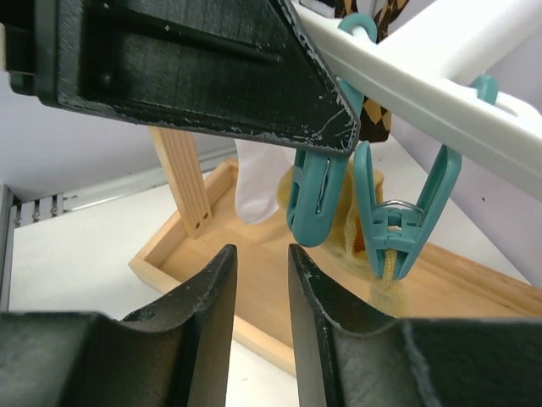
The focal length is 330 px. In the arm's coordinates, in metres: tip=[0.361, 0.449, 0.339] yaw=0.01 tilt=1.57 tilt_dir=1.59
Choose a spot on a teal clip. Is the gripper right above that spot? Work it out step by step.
Teal clip: pixel (412, 222)
Spot straight below the gripper: (262, 251)
Offset right in the picture ~ 0.052 m
Offset up in the picture ~ -0.011 m, after correcting for the viewing angle (in raw pixels, the point is above the landing spot)
Picture right, in the arm's axes = (cos(yaw), sin(yaw)) = (cos(0.01), sin(0.01)) = (1.000, 0.010)
Picture up, in the arm's axes = (-sin(yaw), cos(yaw)) = (-0.010, 1.000)
Move = offset right * picture right + offset up * picture up = 0.052 * (1.000, 0.010) + (-0.011) * (-0.010, 1.000) = (0.052, -0.010) m
Target = tip + move = (0.361, 0.449) + (0.052, -0.010) = (0.413, 0.439) m
Distance to move = sqrt(0.052**2 + (-0.010)**2) = 0.053 m
Lined up (within 0.02 m)? 0.053 >= 0.02, so no
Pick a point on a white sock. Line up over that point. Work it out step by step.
White sock: pixel (264, 163)
Spot straight below the gripper: (262, 251)
Offset right in the picture ~ 0.001 m
Offset up in the picture ~ 0.185 m
Picture right, in the arm's axes = (cos(yaw), sin(yaw)) = (cos(0.01), sin(0.01)) = (1.000, 0.010)
Picture up, in the arm's axes = (-sin(yaw), cos(yaw)) = (-0.010, 1.000)
Move = offset right * picture right + offset up * picture up = 0.001 * (1.000, 0.010) + 0.185 * (-0.010, 1.000) = (-0.001, 0.185) m
Target = tip + move = (0.361, 0.449) + (-0.001, 0.185) = (0.360, 0.634) m
Distance to move = sqrt((-0.001)**2 + 0.185**2) = 0.185 m
Lined up already (within 0.02 m)? 0.185 >= 0.02, so no
